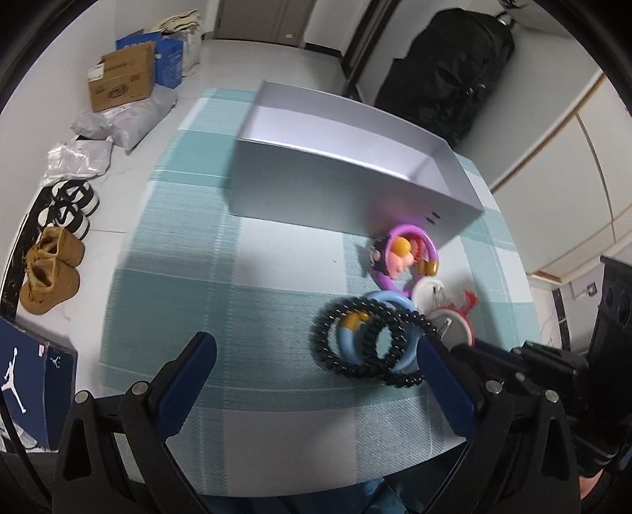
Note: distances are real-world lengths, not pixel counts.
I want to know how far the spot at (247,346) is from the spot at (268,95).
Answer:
Just about 186 mm.
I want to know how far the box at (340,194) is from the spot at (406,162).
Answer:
Just about 132 mm.
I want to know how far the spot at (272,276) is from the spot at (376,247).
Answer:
Just about 71 mm.
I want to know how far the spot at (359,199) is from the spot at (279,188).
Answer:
Just about 49 mm.
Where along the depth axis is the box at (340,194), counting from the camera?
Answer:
About 142 mm from the camera.
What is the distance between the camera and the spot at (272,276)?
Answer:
It's 148 mm away.
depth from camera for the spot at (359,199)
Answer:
About 146 mm.
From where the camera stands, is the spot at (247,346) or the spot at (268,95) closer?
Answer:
The spot at (247,346) is in front.
